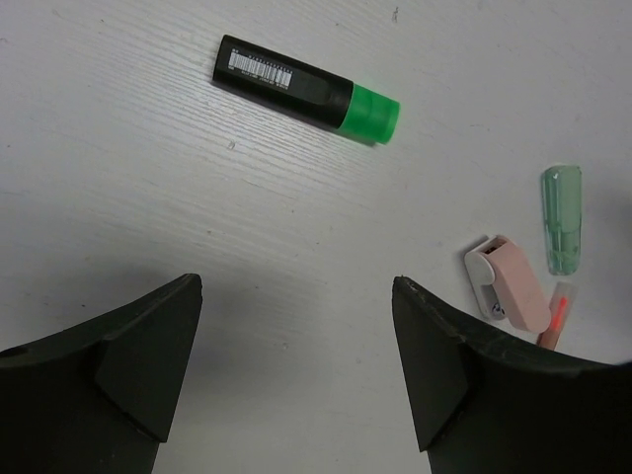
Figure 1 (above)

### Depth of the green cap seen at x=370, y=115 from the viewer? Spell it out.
Nine inches.

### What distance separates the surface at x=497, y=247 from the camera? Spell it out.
Eleven inches.

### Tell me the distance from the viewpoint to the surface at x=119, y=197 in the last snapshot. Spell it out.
Eight inches.

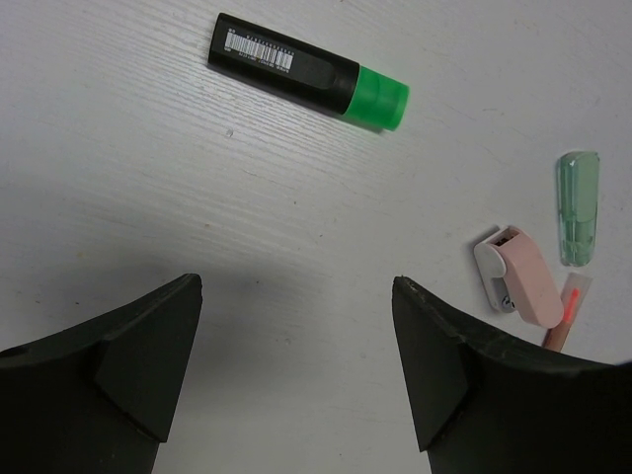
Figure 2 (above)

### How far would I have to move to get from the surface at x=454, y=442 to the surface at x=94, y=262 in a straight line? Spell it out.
Seven inches.

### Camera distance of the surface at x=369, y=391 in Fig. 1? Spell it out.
Eleven inches.

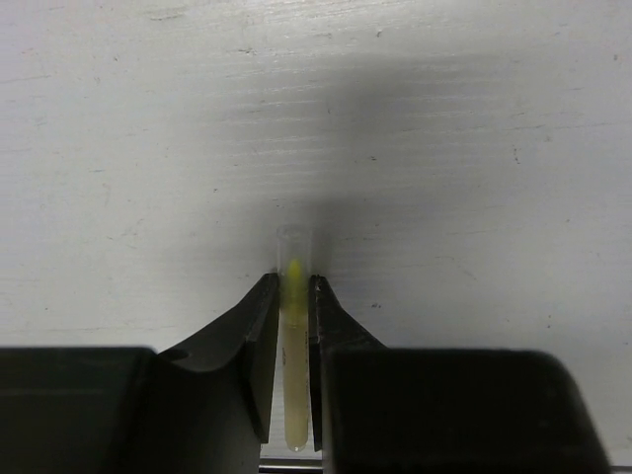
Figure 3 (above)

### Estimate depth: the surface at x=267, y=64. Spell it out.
Five inches.

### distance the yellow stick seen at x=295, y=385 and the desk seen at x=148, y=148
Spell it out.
Four inches.

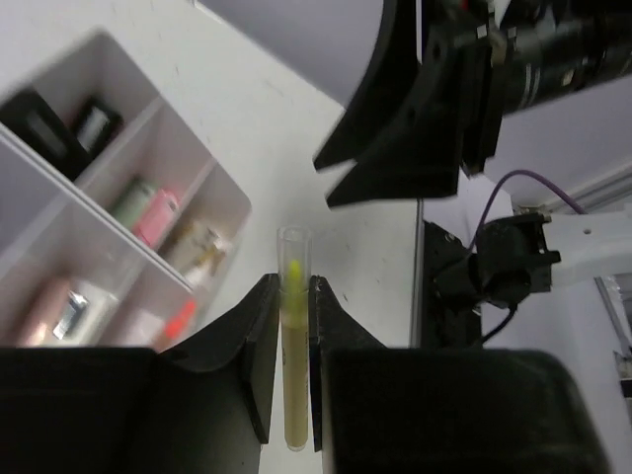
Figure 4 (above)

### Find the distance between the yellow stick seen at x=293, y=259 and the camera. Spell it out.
Five inches.

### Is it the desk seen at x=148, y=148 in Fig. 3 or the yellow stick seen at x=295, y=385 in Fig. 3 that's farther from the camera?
The yellow stick.

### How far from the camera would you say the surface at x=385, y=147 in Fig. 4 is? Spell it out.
Eight inches.

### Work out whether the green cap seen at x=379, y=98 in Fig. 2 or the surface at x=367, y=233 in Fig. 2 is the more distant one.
The surface at x=367, y=233 in Fig. 2.

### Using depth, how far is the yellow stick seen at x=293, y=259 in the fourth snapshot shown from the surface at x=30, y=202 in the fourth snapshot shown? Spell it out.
Seven inches.

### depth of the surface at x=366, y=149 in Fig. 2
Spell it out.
Nine inches.

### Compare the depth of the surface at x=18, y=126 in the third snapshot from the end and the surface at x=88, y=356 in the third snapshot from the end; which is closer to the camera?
The surface at x=88, y=356 in the third snapshot from the end.

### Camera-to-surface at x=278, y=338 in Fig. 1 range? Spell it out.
Nine inches.

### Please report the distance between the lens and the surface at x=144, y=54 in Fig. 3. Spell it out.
Five inches.

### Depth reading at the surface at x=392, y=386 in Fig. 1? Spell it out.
Eleven inches.

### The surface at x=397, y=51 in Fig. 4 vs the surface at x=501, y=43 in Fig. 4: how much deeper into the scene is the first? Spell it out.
Two inches.

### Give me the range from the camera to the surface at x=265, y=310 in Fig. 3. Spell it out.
Four inches.

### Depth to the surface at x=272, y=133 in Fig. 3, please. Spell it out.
Five inches.

